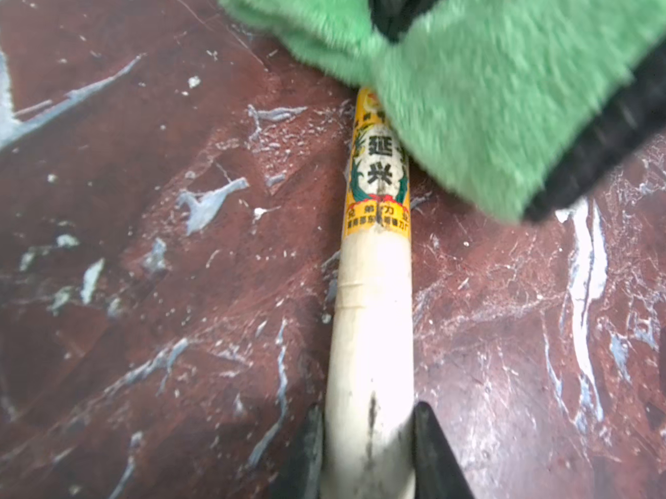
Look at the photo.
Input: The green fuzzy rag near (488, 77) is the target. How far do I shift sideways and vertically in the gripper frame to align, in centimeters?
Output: 3.2 cm to the right / 7.9 cm up
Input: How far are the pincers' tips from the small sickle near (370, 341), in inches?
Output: 0.9 in
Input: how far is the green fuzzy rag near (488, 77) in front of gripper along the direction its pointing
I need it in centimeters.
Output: 3.4 cm
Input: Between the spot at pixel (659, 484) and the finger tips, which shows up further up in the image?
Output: the finger tips
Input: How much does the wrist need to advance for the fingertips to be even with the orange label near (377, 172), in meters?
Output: 0.045 m
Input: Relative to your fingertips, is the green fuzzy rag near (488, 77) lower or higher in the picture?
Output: higher
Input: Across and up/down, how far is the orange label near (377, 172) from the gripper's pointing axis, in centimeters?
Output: 0.3 cm to the right / 5.1 cm up
